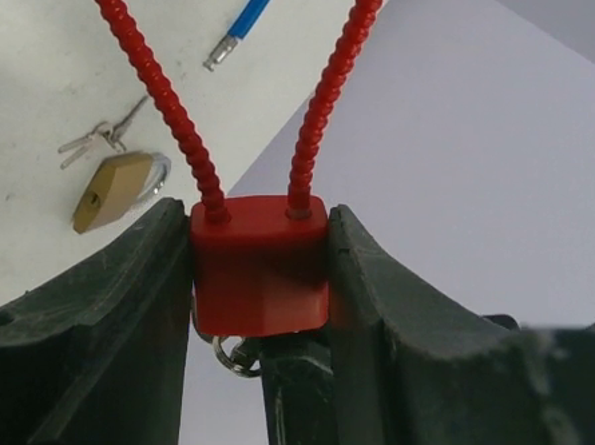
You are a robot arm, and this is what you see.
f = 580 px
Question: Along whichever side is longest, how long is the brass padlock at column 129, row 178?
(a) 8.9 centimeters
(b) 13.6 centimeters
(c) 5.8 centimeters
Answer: a

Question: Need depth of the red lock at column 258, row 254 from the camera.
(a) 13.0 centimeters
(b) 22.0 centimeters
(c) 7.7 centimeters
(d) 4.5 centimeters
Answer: a

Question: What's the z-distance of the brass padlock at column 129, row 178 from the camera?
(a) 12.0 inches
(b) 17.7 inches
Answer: b

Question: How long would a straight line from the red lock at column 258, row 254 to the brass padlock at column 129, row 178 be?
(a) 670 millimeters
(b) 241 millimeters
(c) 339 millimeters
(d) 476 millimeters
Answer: c

